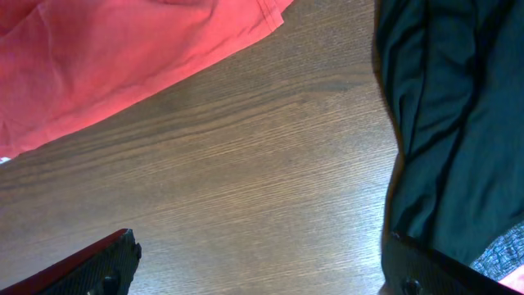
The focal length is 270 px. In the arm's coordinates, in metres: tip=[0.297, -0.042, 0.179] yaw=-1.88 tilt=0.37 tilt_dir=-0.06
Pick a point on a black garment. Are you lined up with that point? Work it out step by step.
Black garment: at (450, 41)
Going straight down, the gripper lands at: (277, 167)
Offset right in the image: about 0.155 m
Offset up in the image: about 0.120 m
Image right, in the arm's axes = (cos(yaw), sin(yaw)) = (cos(-1.88), sin(-1.88)) = (-0.304, -0.953)
Image up, in the arm's axes = (-sin(yaw), cos(yaw)) = (0.953, -0.304)
Move = offset right * image right + offset up * image up = 0.155 * (-0.304, -0.953) + 0.120 * (0.953, -0.304) = (0.067, -0.184) m
Target = tip + move = (0.297, -0.042) + (0.067, -0.184) = (0.364, -0.226) m
Distance to move = sqrt(0.067^2 + (-0.184)^2) = 0.196 m
Lined up (within 0.02 m)? 0.196 >= 0.02, so no
